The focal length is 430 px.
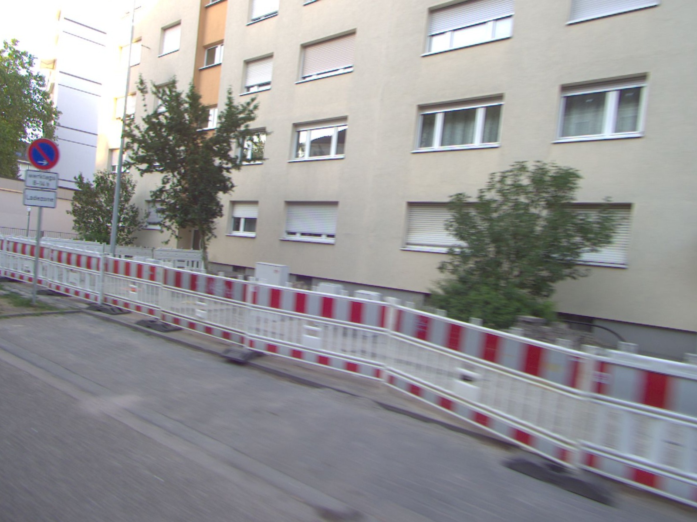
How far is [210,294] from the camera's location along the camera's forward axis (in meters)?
6.42

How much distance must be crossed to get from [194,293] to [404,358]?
359 centimetres

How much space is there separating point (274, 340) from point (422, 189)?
734 centimetres

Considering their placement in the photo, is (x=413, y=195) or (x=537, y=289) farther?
(x=413, y=195)

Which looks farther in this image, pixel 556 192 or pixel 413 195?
pixel 413 195

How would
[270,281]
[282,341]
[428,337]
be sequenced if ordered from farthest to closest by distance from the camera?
[270,281], [282,341], [428,337]

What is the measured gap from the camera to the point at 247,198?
16.8m

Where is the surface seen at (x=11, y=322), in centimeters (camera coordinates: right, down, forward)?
(-566, 98, 690)

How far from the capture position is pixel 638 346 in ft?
31.7

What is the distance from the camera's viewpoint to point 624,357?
9.42 metres

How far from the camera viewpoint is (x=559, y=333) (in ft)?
26.2

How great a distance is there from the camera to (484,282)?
336 inches

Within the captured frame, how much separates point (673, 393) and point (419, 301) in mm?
8316

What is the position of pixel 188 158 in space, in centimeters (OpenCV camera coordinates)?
(-513, -315, 1358)

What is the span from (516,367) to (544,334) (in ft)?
12.5

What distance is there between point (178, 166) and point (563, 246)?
423 inches

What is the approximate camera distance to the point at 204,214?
13272 mm

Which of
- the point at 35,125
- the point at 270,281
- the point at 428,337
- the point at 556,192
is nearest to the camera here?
the point at 428,337

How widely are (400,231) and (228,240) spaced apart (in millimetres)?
7787

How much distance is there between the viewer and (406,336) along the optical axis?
15.8 feet

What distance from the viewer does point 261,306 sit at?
19.0 ft

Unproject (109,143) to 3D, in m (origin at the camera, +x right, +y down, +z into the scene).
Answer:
(-13.31, -6.28, 23.40)

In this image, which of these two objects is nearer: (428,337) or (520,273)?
(428,337)
